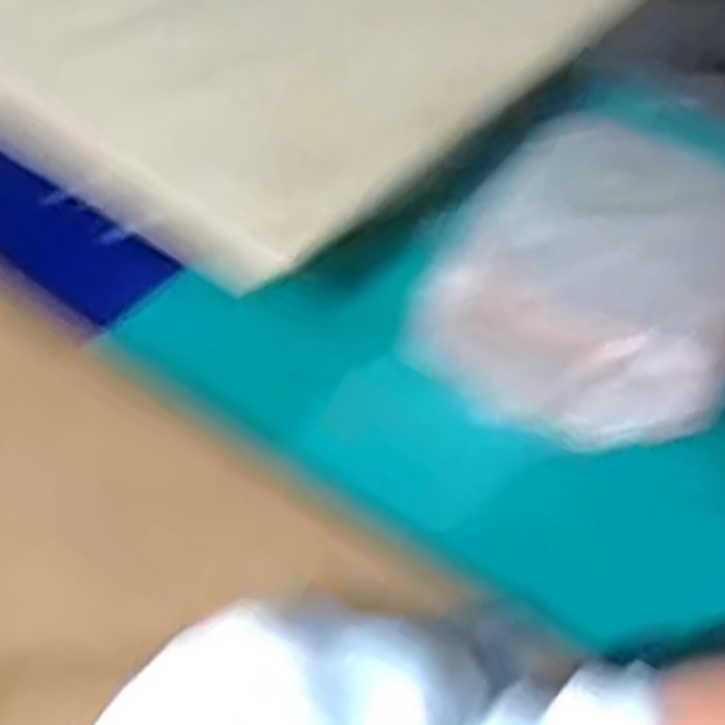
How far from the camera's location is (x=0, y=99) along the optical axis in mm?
519

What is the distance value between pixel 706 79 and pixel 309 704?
1664 millimetres

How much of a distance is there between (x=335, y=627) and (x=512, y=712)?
0.173 ft

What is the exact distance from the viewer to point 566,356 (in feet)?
1.615

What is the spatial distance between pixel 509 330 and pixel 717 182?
14.8 centimetres

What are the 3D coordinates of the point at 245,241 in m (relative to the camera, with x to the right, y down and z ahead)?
(-0.044, -0.045, 0.473)

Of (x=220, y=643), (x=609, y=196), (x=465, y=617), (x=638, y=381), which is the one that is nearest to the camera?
(x=220, y=643)

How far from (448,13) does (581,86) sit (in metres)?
0.072

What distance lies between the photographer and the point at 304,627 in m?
0.353

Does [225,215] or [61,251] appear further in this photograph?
[61,251]

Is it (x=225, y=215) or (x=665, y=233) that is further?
(x=665, y=233)

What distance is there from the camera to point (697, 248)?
0.533 m

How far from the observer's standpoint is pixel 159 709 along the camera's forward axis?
1.115 feet

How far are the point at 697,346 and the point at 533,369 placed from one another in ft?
0.204

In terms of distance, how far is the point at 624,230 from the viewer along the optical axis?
528 mm

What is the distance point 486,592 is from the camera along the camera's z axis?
443mm

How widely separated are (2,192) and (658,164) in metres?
0.289

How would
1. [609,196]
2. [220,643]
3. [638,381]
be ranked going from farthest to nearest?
[609,196], [638,381], [220,643]

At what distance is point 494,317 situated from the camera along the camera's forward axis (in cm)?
49.3

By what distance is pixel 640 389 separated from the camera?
0.490 meters

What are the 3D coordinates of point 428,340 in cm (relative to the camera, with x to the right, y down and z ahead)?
(2.7, -0.9, 52.4)

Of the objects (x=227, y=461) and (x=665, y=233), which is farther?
(x=665, y=233)

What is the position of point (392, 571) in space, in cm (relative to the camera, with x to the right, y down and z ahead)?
(1.0, 7.2, 44.2)
